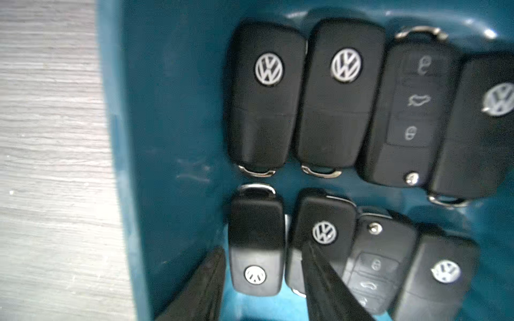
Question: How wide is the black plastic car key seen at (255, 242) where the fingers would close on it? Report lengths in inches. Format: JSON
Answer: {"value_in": 1.3}

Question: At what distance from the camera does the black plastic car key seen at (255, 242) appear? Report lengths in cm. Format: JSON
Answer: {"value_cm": 10.5}

